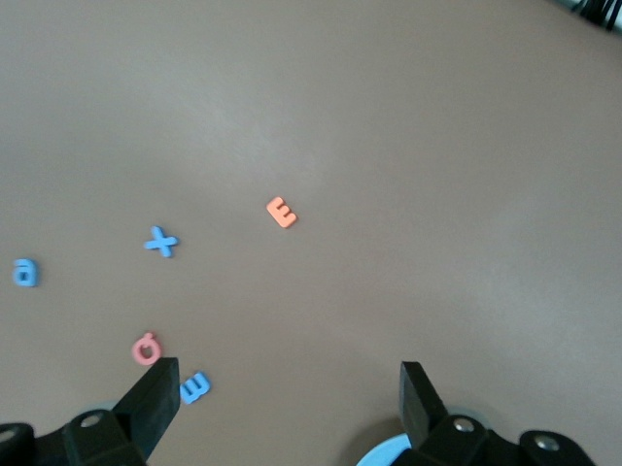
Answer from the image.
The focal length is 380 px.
How far forward, along the gripper's axis, is the pink letter from the tips of the jaws?
Options: 14.4 centimeters | 27.4 centimeters
Answer: 27.4 centimeters
What lateral offset do the fingertips have to make up to be aligned with the pink letter?
Options: 18.9 centimeters to the left | 18.9 centimeters to the right
Answer: 18.9 centimeters to the left
